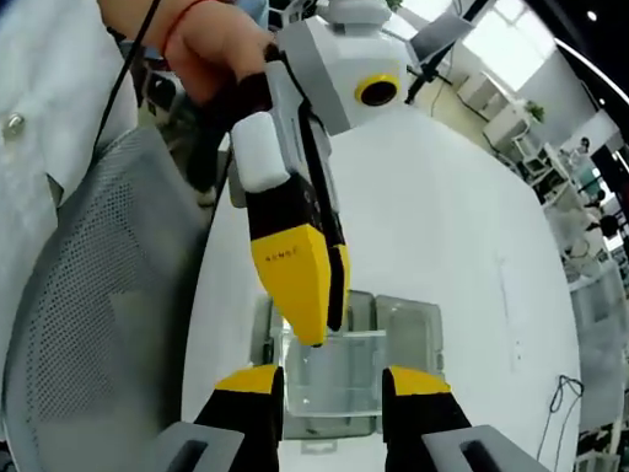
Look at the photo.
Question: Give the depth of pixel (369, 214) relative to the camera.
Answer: 40.4 centimetres

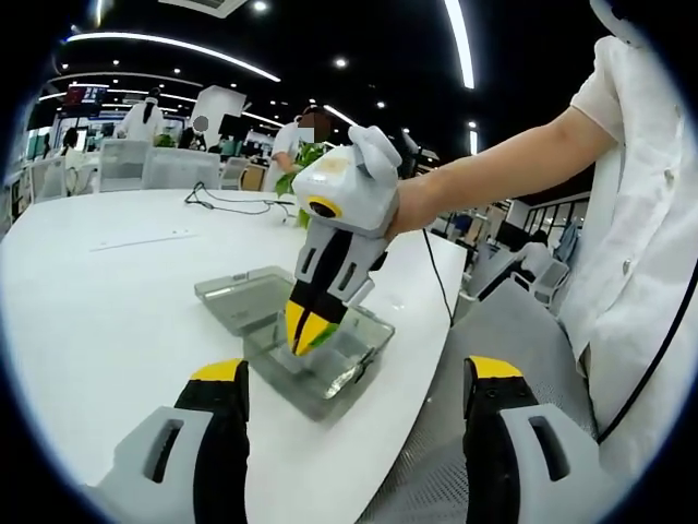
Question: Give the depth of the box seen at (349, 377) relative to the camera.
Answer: 19.6 centimetres

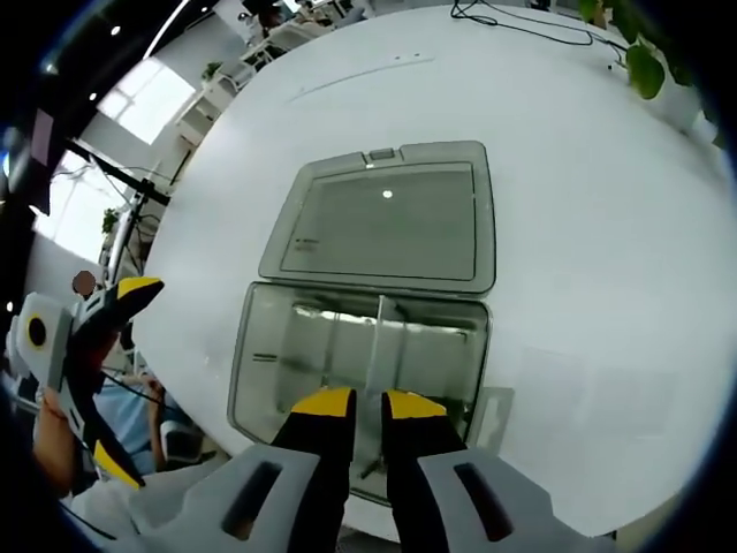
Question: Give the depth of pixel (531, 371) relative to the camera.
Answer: 11.8 centimetres

